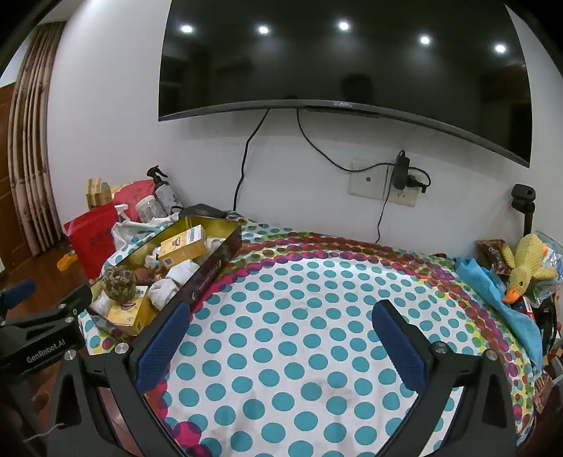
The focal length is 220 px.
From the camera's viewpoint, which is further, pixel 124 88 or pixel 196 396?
pixel 124 88

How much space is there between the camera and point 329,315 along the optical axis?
315mm

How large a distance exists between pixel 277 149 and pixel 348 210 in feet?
0.76

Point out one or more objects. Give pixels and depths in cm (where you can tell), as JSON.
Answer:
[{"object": "blue cloth", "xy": [493, 299]}, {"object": "gold metal tin", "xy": [215, 267], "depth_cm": 36.7}, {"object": "polka-dot tablecloth", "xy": [299, 316], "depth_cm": 31.2}, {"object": "woven rope ball", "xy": [120, 281]}, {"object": "plush duck", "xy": [524, 271]}]

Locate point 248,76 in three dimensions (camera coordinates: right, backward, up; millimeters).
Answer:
(-67, -354, 338)

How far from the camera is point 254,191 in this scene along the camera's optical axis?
22.82 inches

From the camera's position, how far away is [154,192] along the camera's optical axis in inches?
24.41

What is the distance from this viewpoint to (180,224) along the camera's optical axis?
0.48 meters

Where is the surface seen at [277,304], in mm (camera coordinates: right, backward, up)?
(-6, -334, -104)

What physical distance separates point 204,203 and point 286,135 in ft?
1.11

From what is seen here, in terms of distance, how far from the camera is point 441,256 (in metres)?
0.47

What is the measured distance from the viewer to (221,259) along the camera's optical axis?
1.295 ft

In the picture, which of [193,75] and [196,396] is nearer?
[196,396]

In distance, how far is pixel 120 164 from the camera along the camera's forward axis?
714mm

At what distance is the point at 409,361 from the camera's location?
0.06 meters

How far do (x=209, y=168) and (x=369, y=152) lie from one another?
0.44 metres

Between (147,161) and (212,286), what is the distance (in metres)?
0.61
